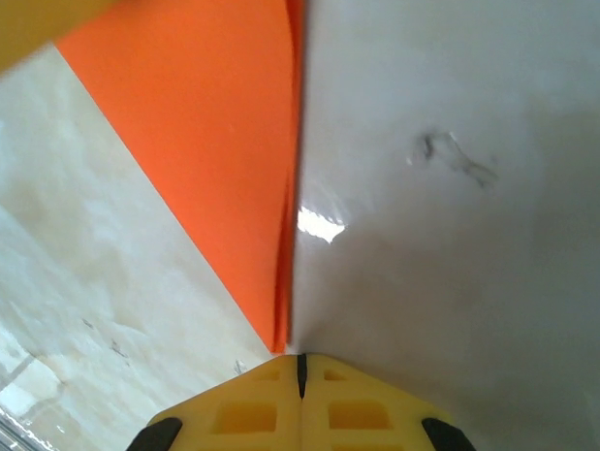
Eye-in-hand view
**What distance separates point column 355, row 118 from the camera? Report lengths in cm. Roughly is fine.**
7 centimeters

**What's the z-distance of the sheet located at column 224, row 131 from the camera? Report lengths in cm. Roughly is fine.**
8 centimeters

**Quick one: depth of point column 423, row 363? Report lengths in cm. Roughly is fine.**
8 centimeters

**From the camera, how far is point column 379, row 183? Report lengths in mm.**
68 millimeters

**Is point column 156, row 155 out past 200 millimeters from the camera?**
No

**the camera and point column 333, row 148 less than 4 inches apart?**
Yes

